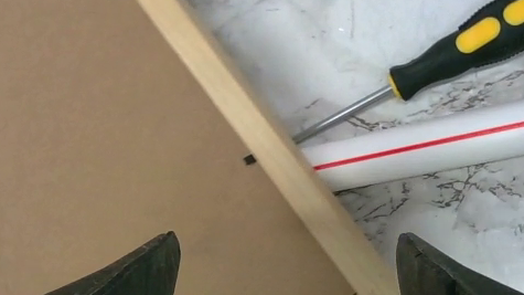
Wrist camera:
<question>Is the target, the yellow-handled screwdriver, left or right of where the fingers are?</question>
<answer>right</answer>
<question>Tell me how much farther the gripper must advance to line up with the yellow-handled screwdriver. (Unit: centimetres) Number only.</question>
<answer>9</answer>
